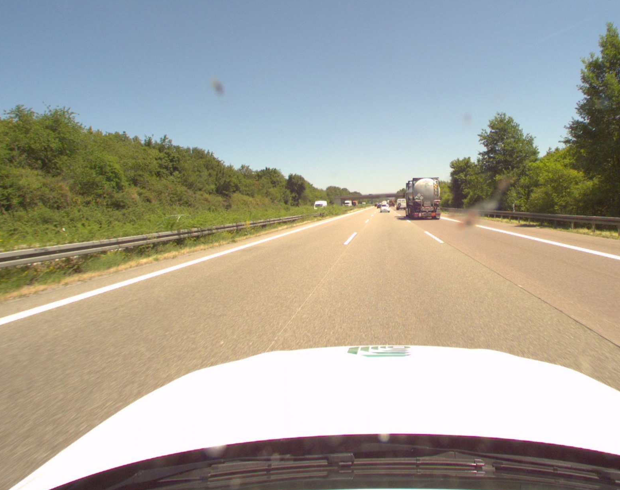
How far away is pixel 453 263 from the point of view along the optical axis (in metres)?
9.24

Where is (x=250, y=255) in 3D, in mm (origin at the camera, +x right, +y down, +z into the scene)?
(-1731, 288, 12618)

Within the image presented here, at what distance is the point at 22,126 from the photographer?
154ft

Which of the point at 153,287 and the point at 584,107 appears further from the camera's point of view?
the point at 584,107

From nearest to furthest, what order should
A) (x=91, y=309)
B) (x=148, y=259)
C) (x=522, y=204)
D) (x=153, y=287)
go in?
(x=91, y=309) < (x=153, y=287) < (x=148, y=259) < (x=522, y=204)

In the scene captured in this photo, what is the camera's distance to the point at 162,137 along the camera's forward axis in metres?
70.7

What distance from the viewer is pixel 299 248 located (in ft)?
46.5

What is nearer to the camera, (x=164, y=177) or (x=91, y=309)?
(x=91, y=309)

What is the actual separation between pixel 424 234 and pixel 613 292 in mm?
12588

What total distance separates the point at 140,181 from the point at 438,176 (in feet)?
139

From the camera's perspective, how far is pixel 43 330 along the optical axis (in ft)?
18.7

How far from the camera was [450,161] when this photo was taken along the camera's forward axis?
60.3 metres

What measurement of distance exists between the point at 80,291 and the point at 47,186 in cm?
3901

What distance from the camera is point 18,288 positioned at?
903cm

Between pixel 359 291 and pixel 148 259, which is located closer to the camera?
pixel 359 291

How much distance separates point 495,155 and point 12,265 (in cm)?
4102

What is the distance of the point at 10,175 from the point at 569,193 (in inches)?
1816

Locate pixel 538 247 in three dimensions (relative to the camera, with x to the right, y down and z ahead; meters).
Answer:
(7.42, 0.12, 11.51)

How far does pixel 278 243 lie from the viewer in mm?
16286

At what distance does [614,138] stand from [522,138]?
17789 mm

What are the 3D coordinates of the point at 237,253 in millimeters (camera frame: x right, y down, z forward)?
(-2263, 217, 13440)

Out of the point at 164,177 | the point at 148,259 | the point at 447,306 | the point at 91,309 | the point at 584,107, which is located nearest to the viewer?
the point at 447,306

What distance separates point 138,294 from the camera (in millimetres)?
7587
